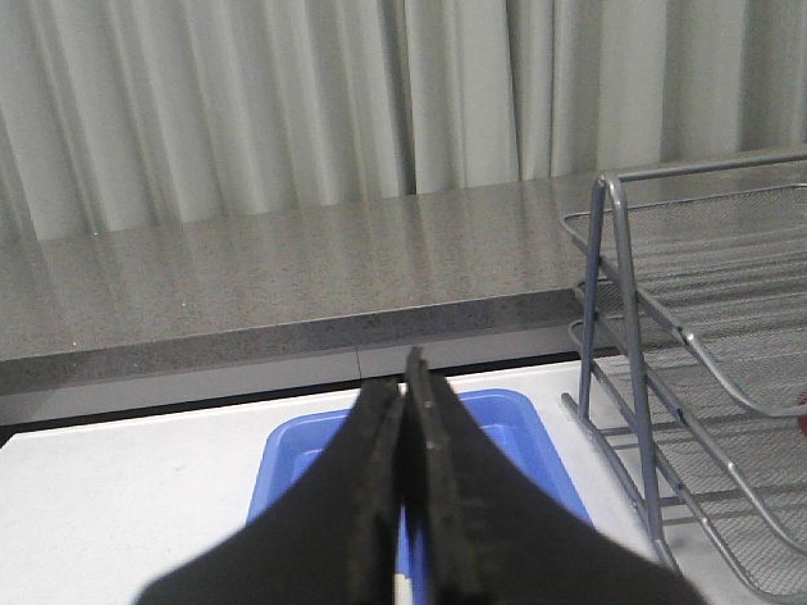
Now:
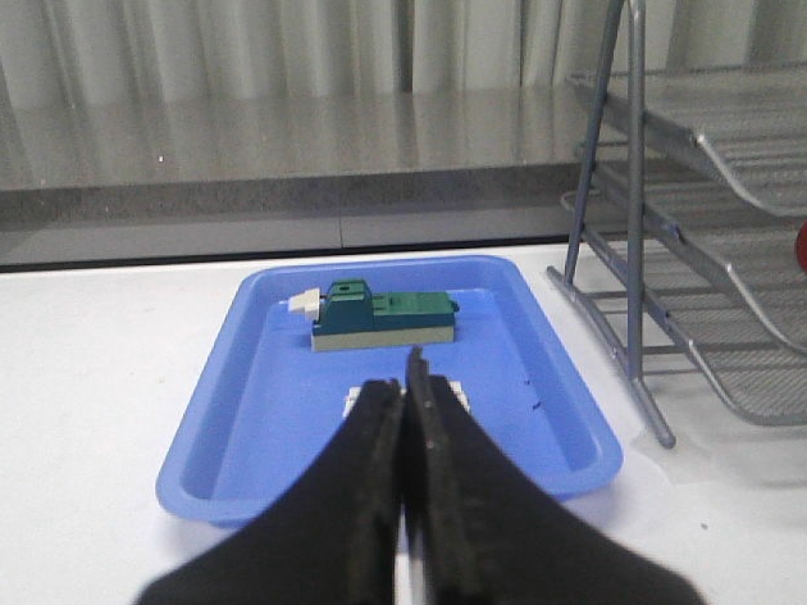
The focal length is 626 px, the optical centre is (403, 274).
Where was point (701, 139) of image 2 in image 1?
[690, 337]
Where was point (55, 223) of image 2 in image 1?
[88, 381]
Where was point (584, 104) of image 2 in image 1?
[581, 250]
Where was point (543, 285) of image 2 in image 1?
[559, 415]
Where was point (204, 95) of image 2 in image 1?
[220, 212]
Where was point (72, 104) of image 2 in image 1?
[95, 231]
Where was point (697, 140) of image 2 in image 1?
[687, 338]
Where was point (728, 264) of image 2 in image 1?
[729, 461]
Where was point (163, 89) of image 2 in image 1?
[181, 211]
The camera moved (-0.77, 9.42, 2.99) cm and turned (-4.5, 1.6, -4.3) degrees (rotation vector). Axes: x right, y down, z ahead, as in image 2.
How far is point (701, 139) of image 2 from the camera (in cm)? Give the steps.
In image 1: (690, 337)
Lens distortion: small
With the camera's turn undone = (690, 337) rotated by (4.5, -1.6, 4.3) degrees = (664, 307)
Disparity in y = 307 − 139 = 168 px
Pixels from centre = 307 − 274 = 33 px
Depth = (focal length × move down − pixels from centre × move ahead) ÷ disparity = (626 × 9.42 − 33 × 2.99) ÷ 168 = (5896.92 − 98.67) ÷ 168 = 5798.25 ÷ 168 = 34.5 cm
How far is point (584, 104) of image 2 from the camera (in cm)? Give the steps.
In image 1: (581, 250)
Lens distortion: small
With the camera's turn undone = (581, 250) rotated by (4.5, -1.6, 4.3) degrees = (566, 214)
Disparity in y = 214 − 104 = 110 px
Pixels from centre = 214 − 274 = -60 px
Depth = (focal length × move down − pixels from centre × move ahead) ÷ disparity = (626 × 9.42 − (-60) × 2.99) ÷ 110 = (5896.92 − (-179.4)) ÷ 110 = 6076.32 ÷ 110 = 55.2 cm
